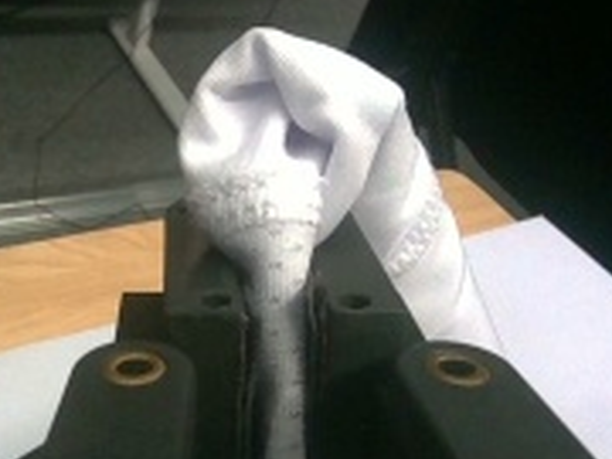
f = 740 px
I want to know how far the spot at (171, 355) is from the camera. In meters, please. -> 0.073
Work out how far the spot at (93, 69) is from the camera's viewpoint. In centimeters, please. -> 176.7
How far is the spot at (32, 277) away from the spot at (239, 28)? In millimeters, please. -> 1841
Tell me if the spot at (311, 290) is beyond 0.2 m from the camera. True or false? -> False.
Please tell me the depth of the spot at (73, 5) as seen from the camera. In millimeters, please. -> 1970
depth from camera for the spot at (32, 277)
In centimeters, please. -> 46.2
